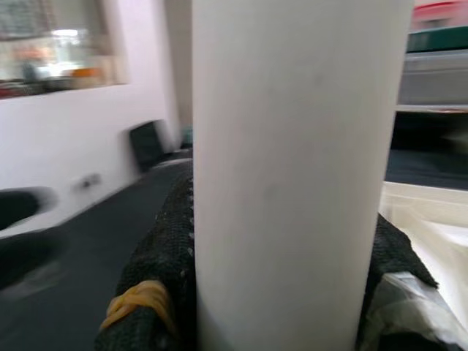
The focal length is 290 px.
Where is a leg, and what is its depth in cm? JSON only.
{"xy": [292, 168], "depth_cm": 5.3}
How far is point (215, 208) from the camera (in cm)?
5.5
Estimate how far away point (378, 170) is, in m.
0.06
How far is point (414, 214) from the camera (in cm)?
41.3
